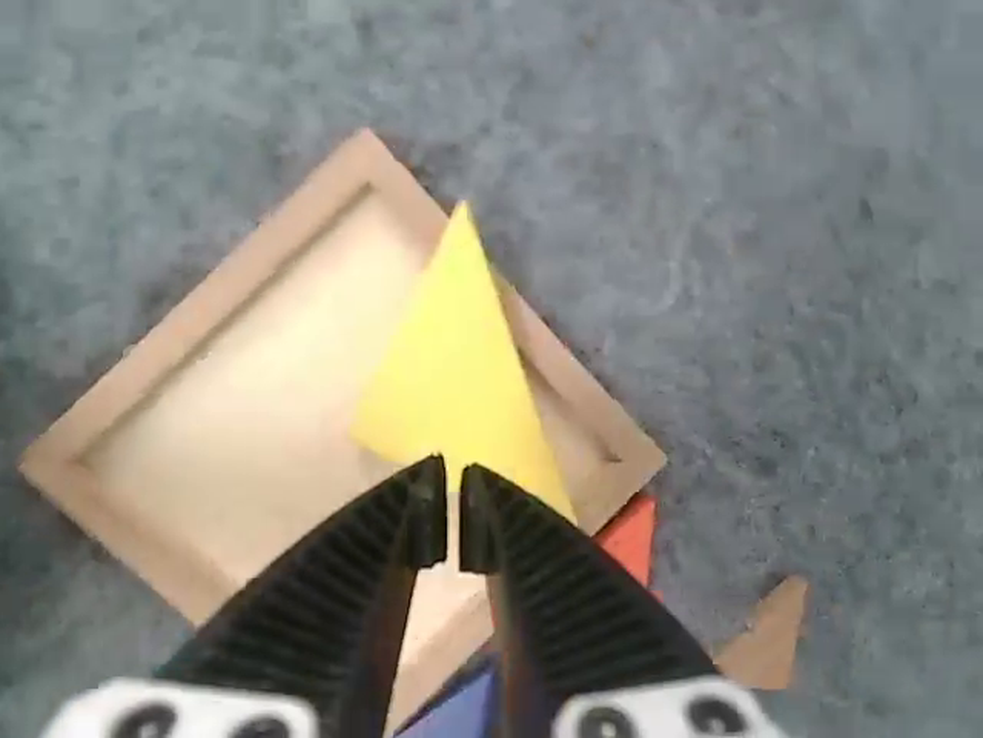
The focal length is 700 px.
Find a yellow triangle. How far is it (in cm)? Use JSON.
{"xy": [453, 354], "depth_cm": 19.1}
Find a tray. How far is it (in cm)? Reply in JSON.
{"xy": [198, 315], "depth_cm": 19.3}
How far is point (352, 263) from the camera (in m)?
0.195
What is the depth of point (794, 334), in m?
0.212
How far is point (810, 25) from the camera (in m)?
0.203
